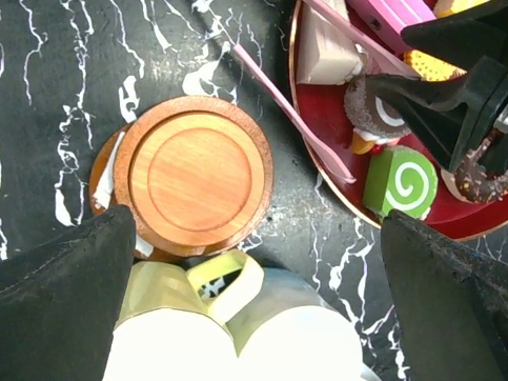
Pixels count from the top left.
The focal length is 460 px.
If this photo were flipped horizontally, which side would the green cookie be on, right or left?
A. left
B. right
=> A.
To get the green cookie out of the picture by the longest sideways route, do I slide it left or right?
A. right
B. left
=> B.
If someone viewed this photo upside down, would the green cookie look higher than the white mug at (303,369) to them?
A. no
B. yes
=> A.
